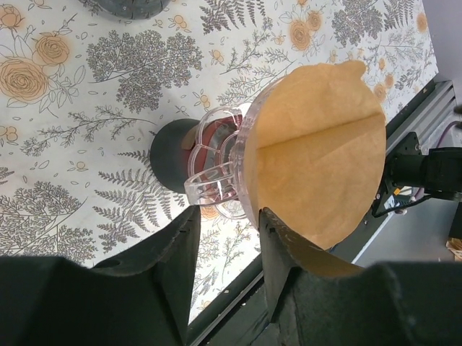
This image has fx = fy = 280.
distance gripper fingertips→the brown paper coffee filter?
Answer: Roughly 83 millimetres.
